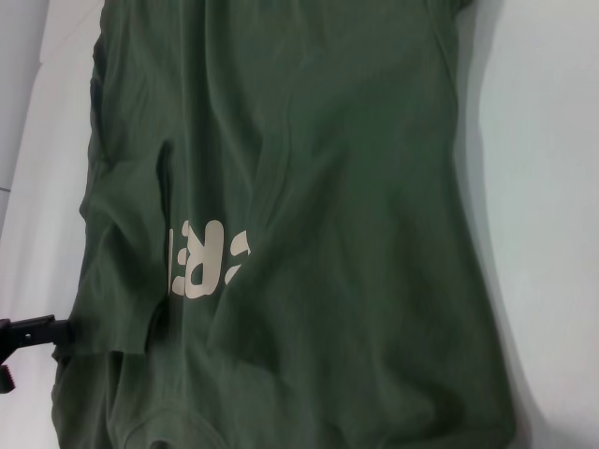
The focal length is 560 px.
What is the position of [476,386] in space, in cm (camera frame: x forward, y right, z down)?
(21.1, 6.4, 5.9)

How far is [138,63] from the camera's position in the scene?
1.771 feet

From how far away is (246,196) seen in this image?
352mm

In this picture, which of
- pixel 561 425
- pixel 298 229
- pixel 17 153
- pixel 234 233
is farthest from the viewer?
pixel 17 153

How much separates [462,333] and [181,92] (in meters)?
0.321

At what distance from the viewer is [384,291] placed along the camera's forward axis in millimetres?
247

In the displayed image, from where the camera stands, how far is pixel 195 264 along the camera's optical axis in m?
0.369

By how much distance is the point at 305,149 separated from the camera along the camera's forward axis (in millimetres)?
309

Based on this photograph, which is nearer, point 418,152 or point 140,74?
point 418,152

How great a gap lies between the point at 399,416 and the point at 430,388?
0.71 inches

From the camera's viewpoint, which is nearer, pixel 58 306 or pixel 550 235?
pixel 550 235

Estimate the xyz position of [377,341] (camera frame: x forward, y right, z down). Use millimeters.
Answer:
(243, 31, 49)

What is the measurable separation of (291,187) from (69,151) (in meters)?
0.468

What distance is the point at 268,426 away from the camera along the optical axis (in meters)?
0.283

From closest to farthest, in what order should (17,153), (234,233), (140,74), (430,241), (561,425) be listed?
(561,425)
(430,241)
(234,233)
(140,74)
(17,153)

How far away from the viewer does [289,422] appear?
27.1 centimetres

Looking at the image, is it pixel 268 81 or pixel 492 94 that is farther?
pixel 268 81

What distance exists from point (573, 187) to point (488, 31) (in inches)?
3.26

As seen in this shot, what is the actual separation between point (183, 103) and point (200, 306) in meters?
0.161

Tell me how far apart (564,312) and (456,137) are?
0.087 meters

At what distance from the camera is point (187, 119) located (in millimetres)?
413

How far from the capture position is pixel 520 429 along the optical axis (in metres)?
0.200

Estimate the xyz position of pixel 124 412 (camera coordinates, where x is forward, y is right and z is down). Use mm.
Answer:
(396, -125, 129)
